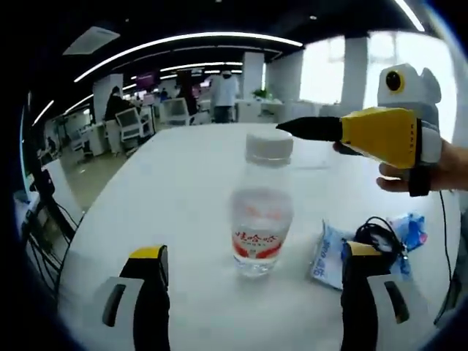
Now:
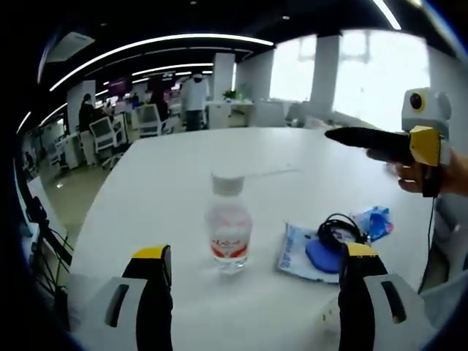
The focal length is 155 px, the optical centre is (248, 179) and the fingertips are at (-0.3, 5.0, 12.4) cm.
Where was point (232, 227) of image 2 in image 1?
[263, 219]
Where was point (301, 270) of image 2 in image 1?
[335, 280]
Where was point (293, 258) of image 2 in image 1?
[328, 265]
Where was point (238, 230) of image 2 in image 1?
[272, 224]
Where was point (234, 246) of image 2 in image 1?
[265, 243]
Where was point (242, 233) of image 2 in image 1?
[277, 228]
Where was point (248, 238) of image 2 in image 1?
[284, 235]
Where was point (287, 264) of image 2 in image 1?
[320, 271]
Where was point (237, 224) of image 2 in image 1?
[270, 216]
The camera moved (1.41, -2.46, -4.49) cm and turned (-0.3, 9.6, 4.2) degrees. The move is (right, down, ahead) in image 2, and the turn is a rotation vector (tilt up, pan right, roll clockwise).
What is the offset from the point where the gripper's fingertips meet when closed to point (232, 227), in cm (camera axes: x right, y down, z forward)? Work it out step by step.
In image 1: (263, 219)
Lens distortion: small
Without the rotation = (263, 219) rotated by (0.3, -9.6, -4.2) degrees = (240, 218)
Shift in y = 218 - 227 = -9 px, too small to triangulate
Estimated depth ~ 15.8 cm
Right of the camera = (x - centre x) * depth / focal length = (232 - 248) * 15.8 / 155 = -1.6 cm
Down from the camera = (y - centre y) * depth / focal length = (227 - 179) * 15.8 / 155 = 4.9 cm
Offset = (right, down, depth) - fingertips = (-1.6, 4.9, 15.8) - (-0.3, 5.0, 12.4) = (-1.3, -0.1, 3.4) cm
Would closing now pinch that exact spot? no
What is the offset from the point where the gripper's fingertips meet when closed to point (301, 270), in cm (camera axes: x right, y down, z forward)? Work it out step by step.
In image 1: (335, 280)
Lens distortion: too large to triangulate
Estimated depth ~ 21.7 cm
Right of the camera ~ 8.9 cm
Down from the camera ~ 15.2 cm
Offset = (right, down, depth) - fingertips = (8.9, 15.2, 21.7) - (-0.3, 5.0, 12.4) = (9.2, 10.2, 9.3) cm
Would closing now pinch that exact spot? no
